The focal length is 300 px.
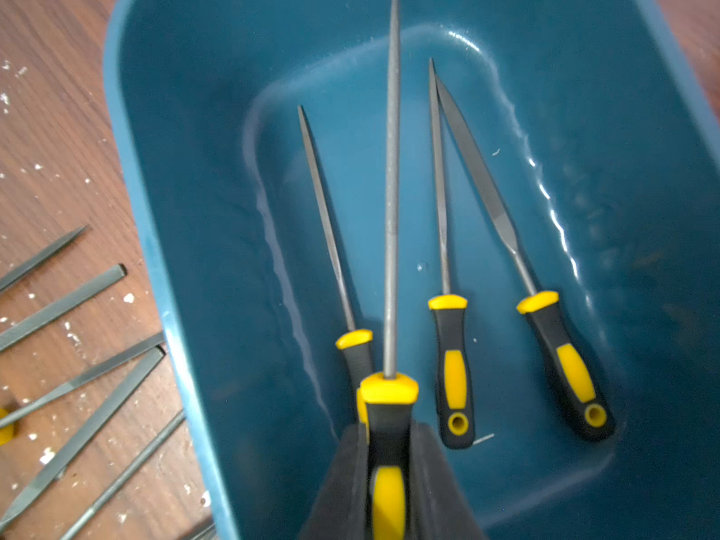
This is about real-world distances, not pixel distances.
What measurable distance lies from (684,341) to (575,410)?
0.150ft

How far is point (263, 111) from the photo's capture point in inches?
6.18

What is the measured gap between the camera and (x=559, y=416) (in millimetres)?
136

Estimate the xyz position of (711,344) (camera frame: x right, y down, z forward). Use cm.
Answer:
(11.3, 2.2, 9.3)

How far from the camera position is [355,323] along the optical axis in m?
0.149

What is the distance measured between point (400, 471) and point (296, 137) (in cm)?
15.0

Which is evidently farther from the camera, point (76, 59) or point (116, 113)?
point (76, 59)

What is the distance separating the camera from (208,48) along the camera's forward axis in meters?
0.123

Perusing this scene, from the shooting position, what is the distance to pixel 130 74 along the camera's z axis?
9.8cm

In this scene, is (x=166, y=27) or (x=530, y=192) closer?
(x=166, y=27)

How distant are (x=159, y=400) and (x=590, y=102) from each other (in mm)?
226

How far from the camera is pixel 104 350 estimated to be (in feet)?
0.521

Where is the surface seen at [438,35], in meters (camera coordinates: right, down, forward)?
(0.041, -0.112, 0.154)

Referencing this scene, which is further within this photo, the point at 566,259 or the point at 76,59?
the point at 76,59

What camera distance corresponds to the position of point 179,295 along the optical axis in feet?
0.287

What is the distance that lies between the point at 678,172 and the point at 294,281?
150mm

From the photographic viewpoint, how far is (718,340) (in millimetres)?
91
